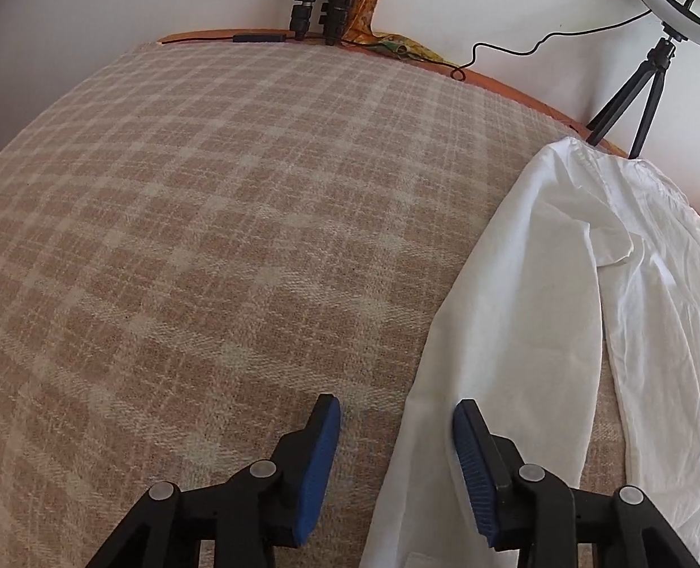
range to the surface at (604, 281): 6.8 in
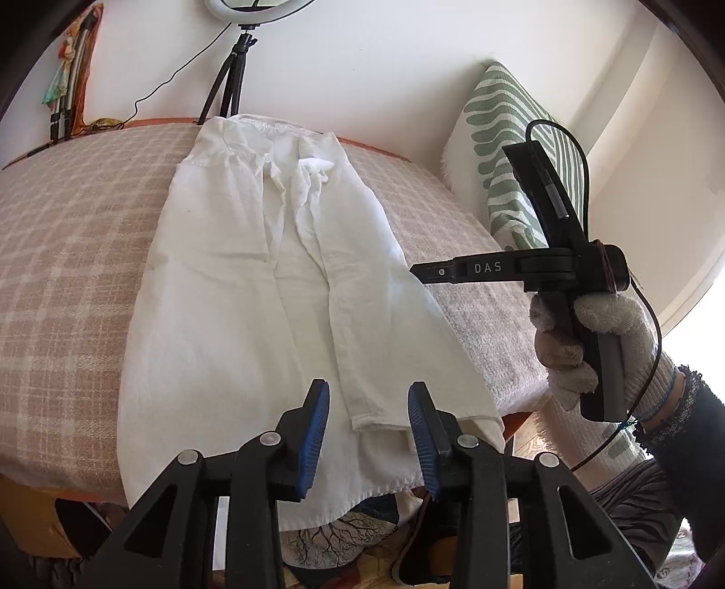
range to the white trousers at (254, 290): 7.2 in
